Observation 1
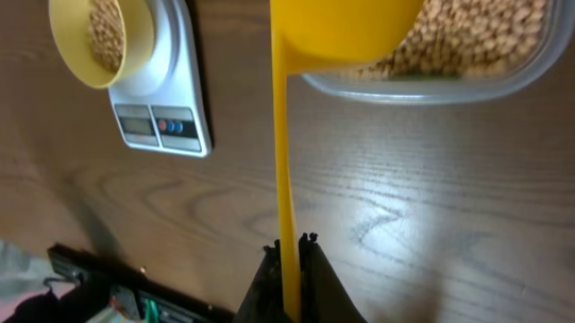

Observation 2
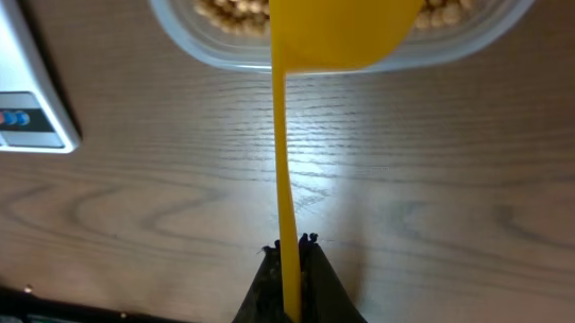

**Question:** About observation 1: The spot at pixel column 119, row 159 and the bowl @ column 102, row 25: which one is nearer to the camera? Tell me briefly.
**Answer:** The bowl @ column 102, row 25, it seems.

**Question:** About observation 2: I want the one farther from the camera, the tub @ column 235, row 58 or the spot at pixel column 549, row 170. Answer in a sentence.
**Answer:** The spot at pixel column 549, row 170 is more distant.

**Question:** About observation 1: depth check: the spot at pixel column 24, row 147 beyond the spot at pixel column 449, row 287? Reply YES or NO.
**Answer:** YES.

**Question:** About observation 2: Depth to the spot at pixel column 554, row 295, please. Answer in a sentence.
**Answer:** That's 27.7 cm.

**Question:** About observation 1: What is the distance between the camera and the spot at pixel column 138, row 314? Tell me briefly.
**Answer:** Estimated at 59.4 cm.

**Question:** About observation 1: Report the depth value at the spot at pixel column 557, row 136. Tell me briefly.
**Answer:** Depth: 24.4 cm.

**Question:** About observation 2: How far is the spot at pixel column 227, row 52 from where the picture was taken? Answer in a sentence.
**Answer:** I'd say 16.2 cm.

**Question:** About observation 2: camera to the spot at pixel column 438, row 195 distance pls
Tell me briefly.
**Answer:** About 25.5 cm from the camera.

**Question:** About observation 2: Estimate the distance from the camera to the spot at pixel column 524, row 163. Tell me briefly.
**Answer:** Roughly 22.8 cm from the viewpoint.

